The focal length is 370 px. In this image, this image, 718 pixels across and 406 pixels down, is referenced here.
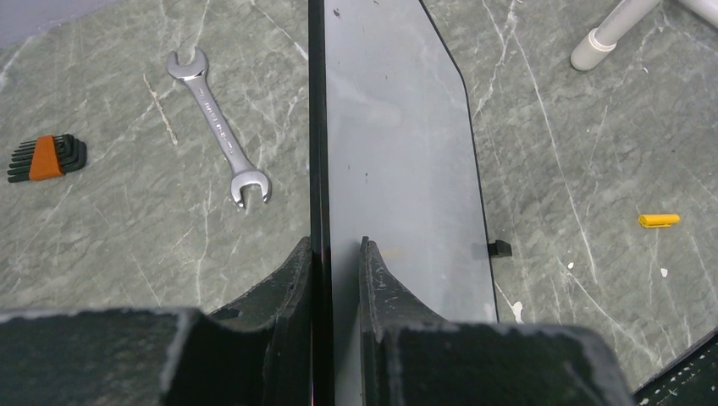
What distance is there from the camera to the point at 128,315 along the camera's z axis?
3.5 centimetres

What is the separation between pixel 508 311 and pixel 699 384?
0.669ft

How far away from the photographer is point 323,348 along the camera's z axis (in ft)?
0.374

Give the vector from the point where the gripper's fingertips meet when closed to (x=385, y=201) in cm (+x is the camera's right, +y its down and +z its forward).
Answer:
(1.9, -1.9, 2.5)

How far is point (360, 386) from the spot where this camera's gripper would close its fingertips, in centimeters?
5.2

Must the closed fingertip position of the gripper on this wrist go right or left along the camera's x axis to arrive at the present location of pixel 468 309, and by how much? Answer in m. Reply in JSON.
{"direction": "right", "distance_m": 0.084}

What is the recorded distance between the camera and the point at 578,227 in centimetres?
41.3

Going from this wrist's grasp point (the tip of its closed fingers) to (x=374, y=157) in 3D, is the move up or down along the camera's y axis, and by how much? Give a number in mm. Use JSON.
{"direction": "up", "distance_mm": 40}

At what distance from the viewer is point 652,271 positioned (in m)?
0.402

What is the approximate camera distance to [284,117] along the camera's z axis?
17.01 inches

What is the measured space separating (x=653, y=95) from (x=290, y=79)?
462 millimetres

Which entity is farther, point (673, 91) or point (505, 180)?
point (673, 91)

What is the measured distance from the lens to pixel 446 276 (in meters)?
0.231

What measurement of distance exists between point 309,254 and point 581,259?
1.273 ft

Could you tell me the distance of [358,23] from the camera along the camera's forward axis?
0.604ft

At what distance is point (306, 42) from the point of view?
0.461m

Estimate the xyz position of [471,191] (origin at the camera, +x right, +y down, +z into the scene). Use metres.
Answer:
(0.103, -0.013, 0.334)

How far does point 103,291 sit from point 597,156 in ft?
1.880

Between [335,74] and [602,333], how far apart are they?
1.317ft

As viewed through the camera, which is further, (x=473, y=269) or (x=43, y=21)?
(x=43, y=21)

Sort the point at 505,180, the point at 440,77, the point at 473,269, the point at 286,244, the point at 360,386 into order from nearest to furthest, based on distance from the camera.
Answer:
the point at 360,386, the point at 473,269, the point at 440,77, the point at 286,244, the point at 505,180

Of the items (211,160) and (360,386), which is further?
(211,160)

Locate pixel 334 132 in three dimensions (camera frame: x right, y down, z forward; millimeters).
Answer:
(-9, -29, 145)

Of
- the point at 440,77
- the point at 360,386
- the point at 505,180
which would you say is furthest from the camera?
the point at 505,180

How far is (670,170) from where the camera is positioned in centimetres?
43.6

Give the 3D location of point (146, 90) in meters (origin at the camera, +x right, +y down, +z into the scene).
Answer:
(-0.254, -0.137, 0.434)

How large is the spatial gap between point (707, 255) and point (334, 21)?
0.496 m
